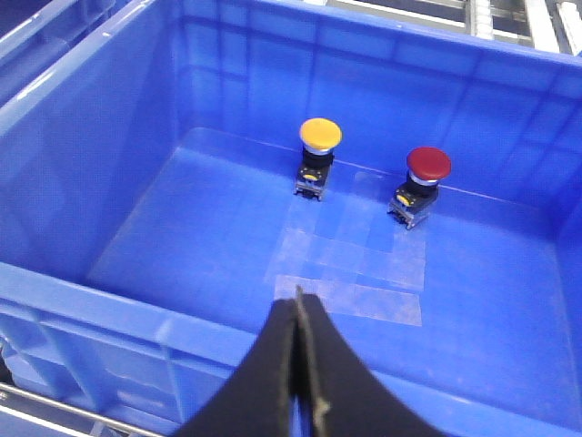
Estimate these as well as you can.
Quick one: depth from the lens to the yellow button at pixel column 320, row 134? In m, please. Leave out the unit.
0.41

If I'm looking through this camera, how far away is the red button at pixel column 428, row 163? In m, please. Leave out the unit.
0.39

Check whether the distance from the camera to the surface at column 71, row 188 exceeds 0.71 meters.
no

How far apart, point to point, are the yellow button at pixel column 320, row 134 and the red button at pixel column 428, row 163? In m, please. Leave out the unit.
0.10

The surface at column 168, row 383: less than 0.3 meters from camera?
yes

